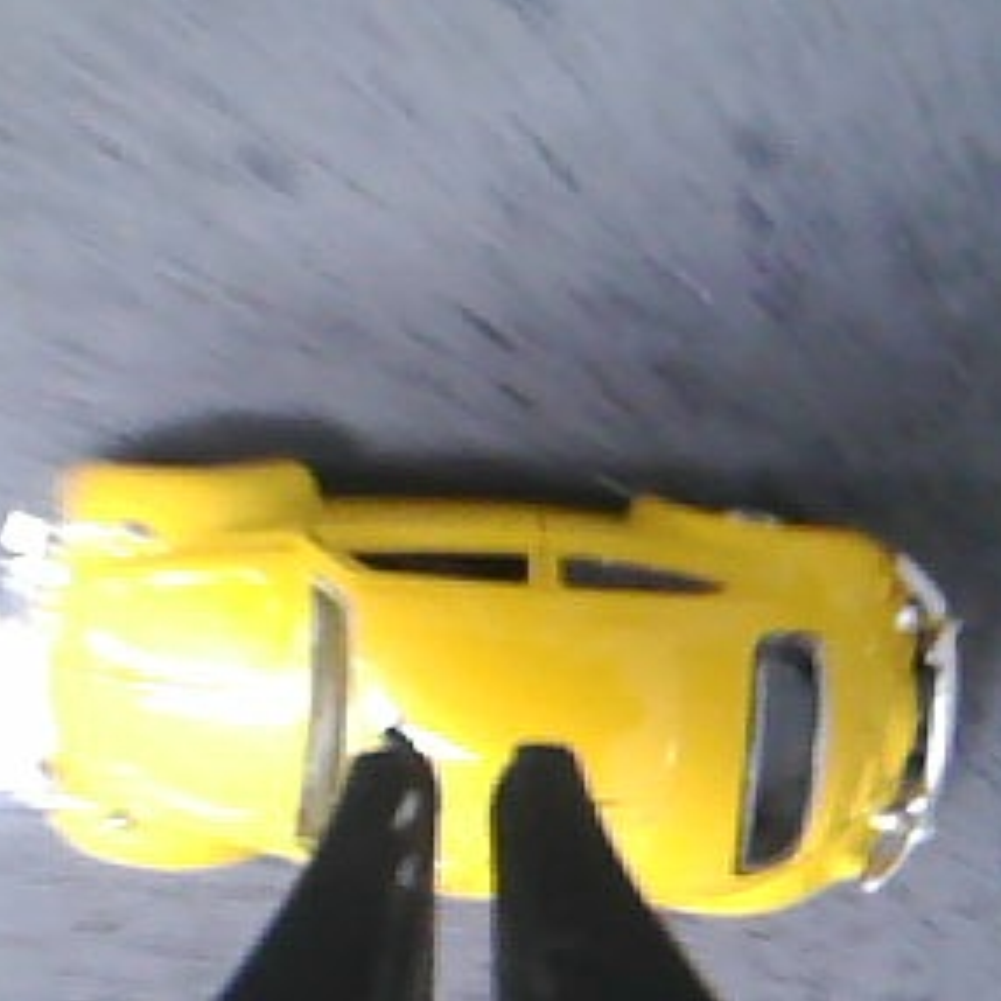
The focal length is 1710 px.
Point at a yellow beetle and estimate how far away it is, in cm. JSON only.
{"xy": [740, 673], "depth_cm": 18.9}
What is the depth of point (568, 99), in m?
0.220
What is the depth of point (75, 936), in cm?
22.8
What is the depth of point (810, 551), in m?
0.197
